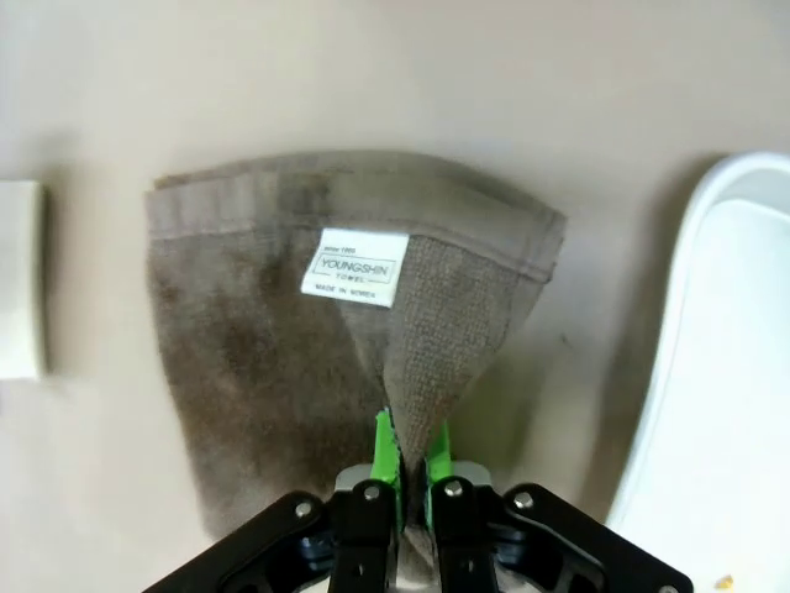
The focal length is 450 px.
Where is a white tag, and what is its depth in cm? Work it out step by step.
Location: (356, 266)
Opposite edges: (348, 301), (360, 232)
Size in pixels = √((360 - 348)² + (301 - 232)²) = 70 px
True size ≈ 2.3 cm
Depth = focal length × true size / size in pixels = 450 × 2.3 / 70 = 14.8 cm
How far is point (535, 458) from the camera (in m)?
0.170
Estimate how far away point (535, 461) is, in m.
0.171
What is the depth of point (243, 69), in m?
0.163
